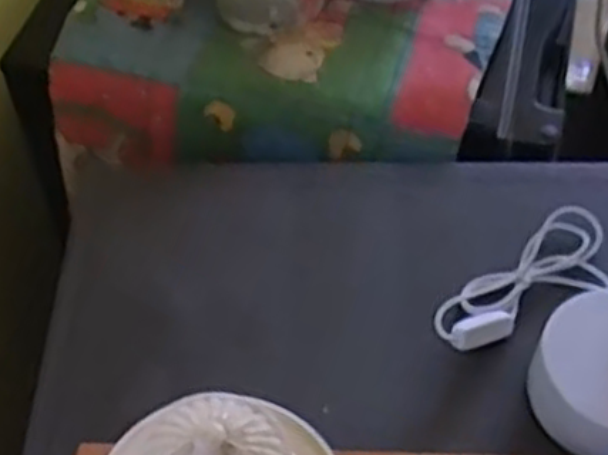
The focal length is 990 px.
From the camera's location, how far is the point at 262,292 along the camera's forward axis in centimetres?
63.5

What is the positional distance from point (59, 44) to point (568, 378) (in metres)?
0.459

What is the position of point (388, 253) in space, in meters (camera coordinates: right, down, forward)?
(0.055, 0.017, 0.656)

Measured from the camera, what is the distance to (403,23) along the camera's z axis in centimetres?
77.6

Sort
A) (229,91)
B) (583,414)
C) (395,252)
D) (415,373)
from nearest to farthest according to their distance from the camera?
1. (583,414)
2. (415,373)
3. (395,252)
4. (229,91)

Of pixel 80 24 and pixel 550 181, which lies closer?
pixel 550 181

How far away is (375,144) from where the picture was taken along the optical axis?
0.722 metres

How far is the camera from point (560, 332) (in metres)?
0.569

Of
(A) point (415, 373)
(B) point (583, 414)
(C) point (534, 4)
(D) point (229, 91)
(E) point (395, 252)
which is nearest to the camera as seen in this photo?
(B) point (583, 414)

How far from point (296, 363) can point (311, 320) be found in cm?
3.2

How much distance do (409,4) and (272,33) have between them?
11.4 cm

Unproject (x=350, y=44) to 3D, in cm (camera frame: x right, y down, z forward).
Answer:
(3.6, -14.1, 76.3)

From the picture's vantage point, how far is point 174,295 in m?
0.631

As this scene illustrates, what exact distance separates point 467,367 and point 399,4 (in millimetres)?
326

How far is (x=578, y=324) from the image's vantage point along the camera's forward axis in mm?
570

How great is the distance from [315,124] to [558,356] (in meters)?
0.268

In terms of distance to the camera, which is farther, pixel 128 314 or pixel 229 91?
pixel 229 91

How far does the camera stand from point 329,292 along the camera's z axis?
2.074 ft

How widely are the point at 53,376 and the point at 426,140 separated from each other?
0.310 metres

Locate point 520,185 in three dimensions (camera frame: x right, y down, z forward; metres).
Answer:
(0.149, -0.029, 0.690)

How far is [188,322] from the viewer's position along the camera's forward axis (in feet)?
2.019

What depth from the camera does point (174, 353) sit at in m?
0.600
